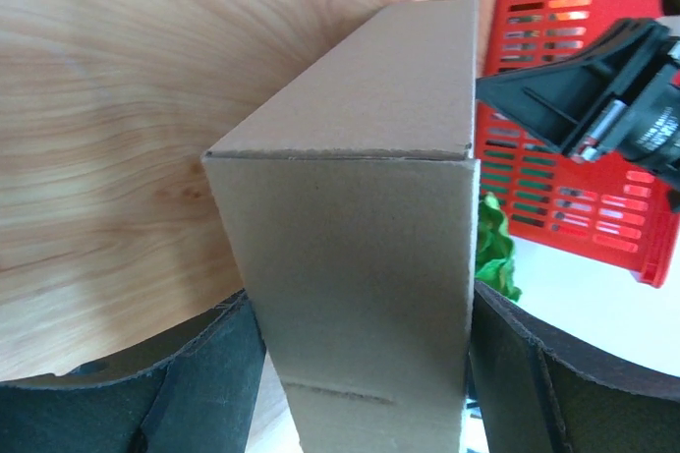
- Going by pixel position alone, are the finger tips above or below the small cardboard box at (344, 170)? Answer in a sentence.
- In the photo, the finger tips are below the small cardboard box at (344, 170).
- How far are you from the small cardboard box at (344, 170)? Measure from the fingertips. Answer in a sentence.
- From the end effector fingertips to the small cardboard box it is 2.7 in.
